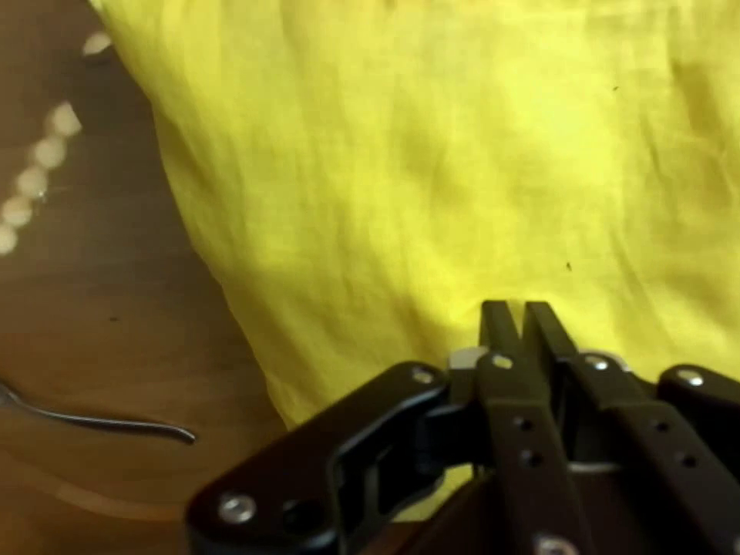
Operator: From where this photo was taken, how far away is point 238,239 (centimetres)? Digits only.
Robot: 25.9
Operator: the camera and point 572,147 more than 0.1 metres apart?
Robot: yes
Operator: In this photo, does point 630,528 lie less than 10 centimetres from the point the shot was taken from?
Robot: yes
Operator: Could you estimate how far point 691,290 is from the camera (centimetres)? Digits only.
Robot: 27.3
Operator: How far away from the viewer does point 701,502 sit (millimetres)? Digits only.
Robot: 74
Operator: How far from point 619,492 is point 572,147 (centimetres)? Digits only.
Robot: 21.0
